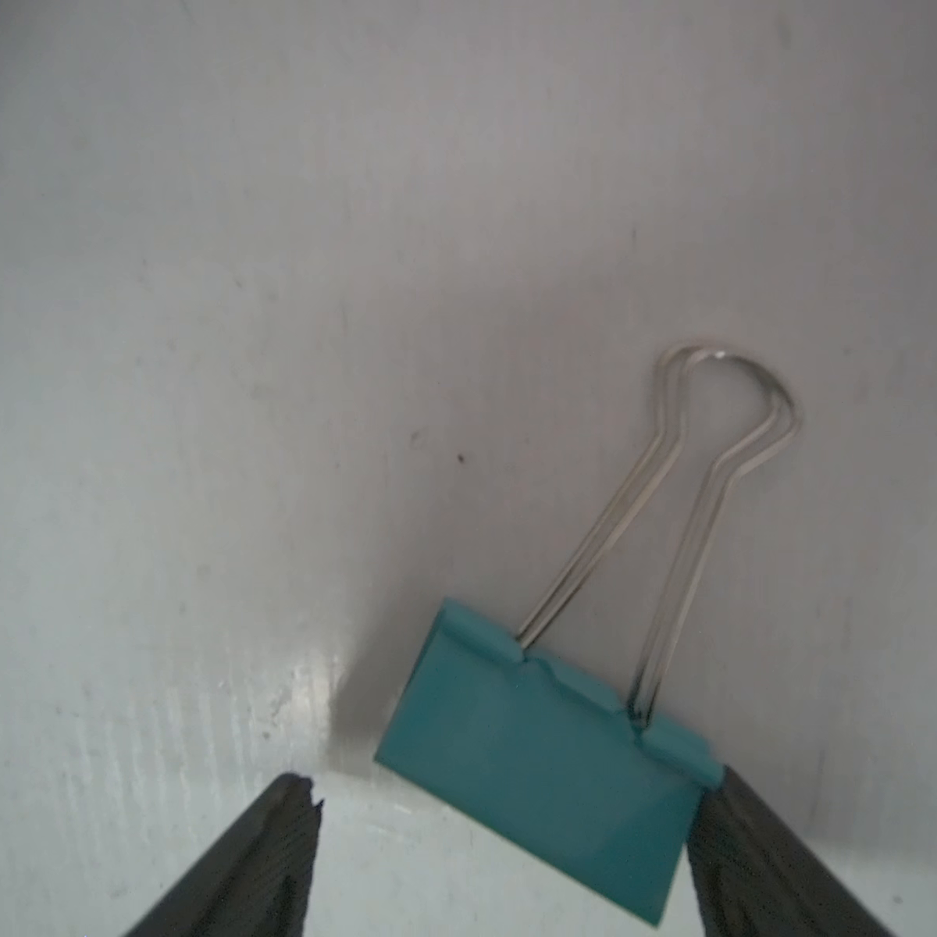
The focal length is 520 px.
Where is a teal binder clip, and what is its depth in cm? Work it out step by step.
Position in the image: (561, 763)
Edge pixels: (515, 842), (732, 350)
Apparent span = √((732 - 515)² + (842 - 350)²) = 538 px
Real span ≈ 8.1 cm
Depth = focal length × real span / apparent span = 520 × 8.1 / 538 = 7.8 cm
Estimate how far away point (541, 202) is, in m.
0.079
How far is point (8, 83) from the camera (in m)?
0.083
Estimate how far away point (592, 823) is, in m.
0.085
